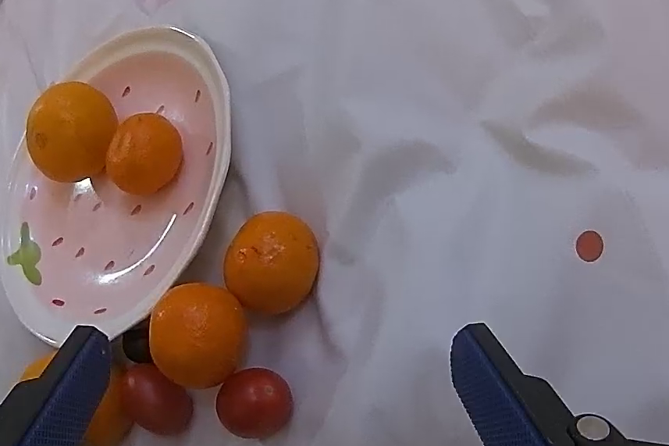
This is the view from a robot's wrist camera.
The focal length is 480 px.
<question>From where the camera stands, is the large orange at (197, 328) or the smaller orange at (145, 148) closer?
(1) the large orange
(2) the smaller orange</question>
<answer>1</answer>
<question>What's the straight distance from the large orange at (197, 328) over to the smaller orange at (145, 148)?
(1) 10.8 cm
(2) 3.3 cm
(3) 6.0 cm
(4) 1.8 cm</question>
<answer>1</answer>
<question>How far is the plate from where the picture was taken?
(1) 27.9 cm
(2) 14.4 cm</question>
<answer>1</answer>
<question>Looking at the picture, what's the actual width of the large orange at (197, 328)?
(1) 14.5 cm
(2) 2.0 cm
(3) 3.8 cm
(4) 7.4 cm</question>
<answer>3</answer>
